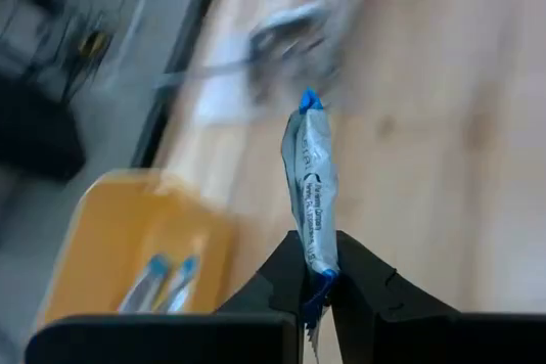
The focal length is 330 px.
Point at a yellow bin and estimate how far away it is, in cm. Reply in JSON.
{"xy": [142, 218], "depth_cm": 35.3}
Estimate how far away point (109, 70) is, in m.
2.35
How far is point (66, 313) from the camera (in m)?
0.30
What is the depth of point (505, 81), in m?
0.24
